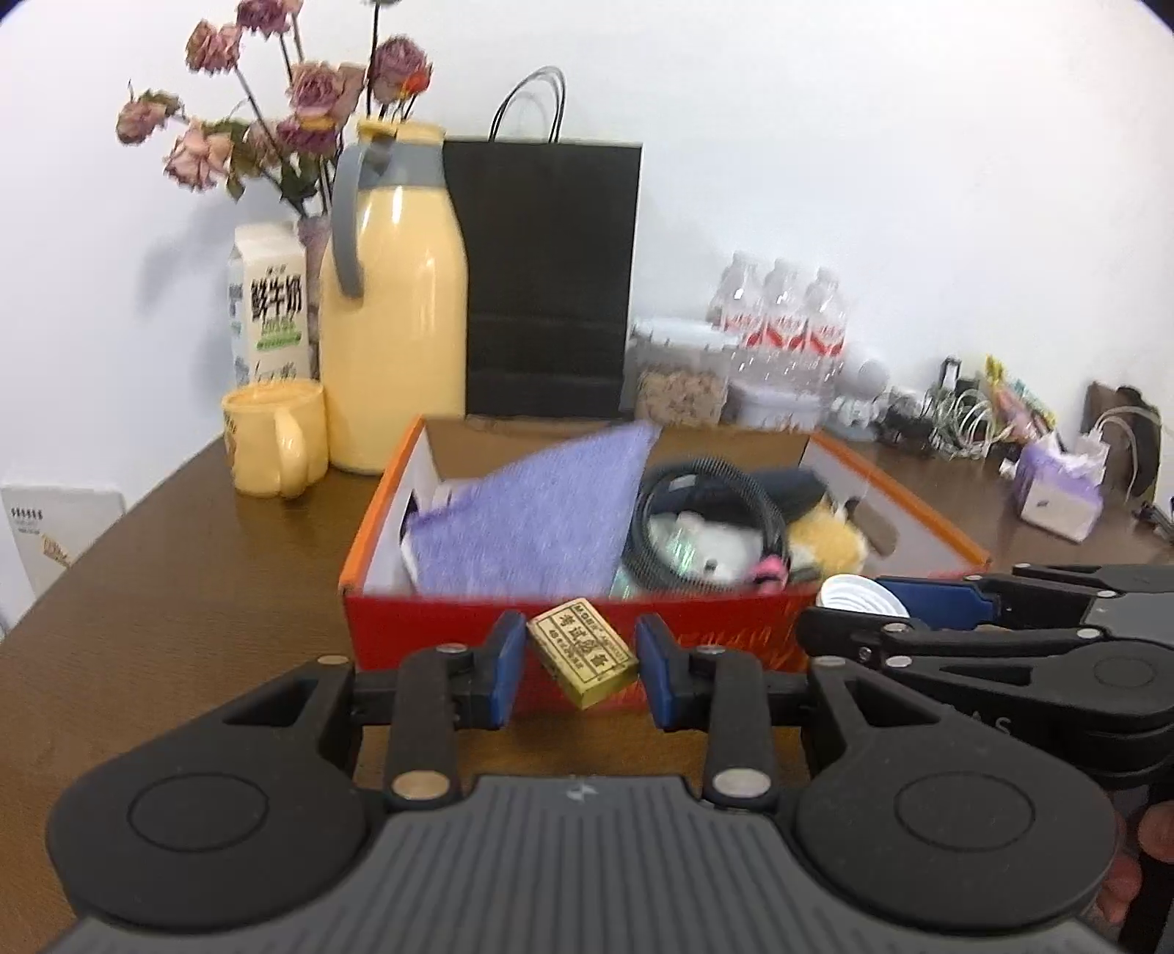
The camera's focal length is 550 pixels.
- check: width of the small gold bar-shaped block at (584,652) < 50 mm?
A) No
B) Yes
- B) Yes
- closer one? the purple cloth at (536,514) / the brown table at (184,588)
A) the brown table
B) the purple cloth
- B) the purple cloth
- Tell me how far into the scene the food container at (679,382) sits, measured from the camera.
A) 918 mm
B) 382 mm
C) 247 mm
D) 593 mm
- D) 593 mm
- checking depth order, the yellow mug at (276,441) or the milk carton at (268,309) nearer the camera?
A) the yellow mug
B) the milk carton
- A) the yellow mug
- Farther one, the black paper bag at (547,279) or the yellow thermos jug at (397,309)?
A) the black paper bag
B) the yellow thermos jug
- A) the black paper bag
